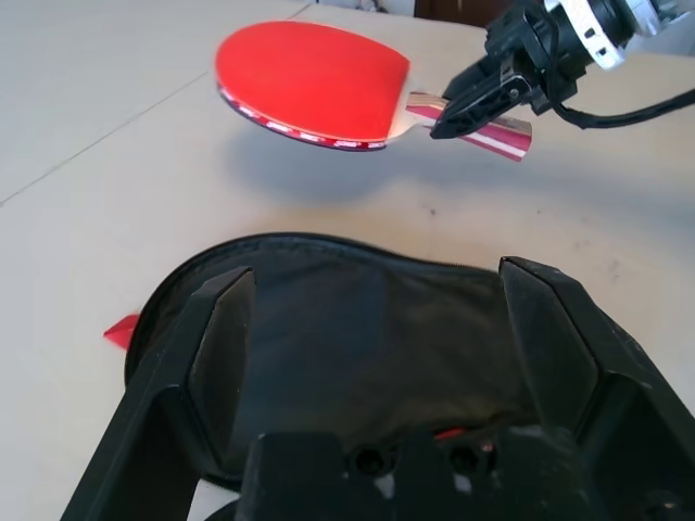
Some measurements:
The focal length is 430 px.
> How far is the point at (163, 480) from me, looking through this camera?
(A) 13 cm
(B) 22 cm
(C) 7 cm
(C)
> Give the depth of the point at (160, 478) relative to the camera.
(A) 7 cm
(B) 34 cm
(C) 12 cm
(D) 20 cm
(A)
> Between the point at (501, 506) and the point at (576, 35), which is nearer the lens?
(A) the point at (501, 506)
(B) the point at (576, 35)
(A)
